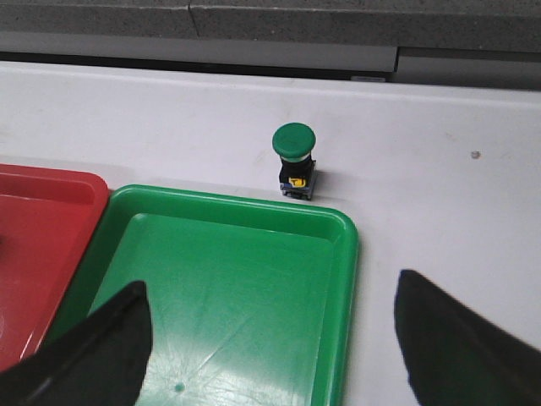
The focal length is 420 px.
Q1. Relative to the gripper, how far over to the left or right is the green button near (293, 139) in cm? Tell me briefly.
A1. From here, 1.8 cm right.

